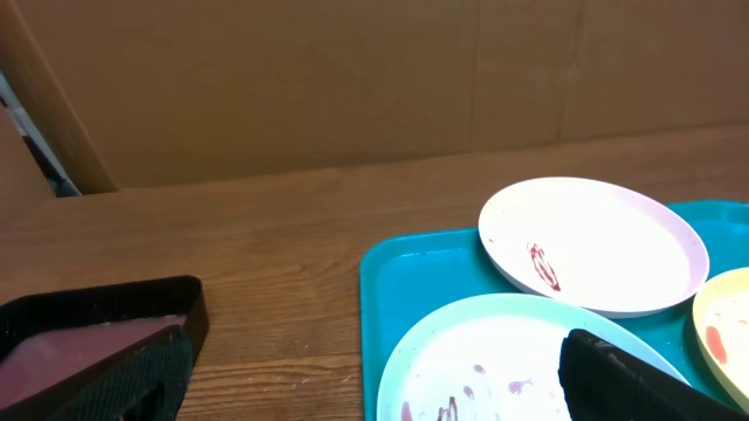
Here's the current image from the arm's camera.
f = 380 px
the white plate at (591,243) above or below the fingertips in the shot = above
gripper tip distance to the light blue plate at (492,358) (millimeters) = 210
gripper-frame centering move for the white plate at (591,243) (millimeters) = 208 to the right / 117 down
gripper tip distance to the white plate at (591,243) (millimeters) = 342
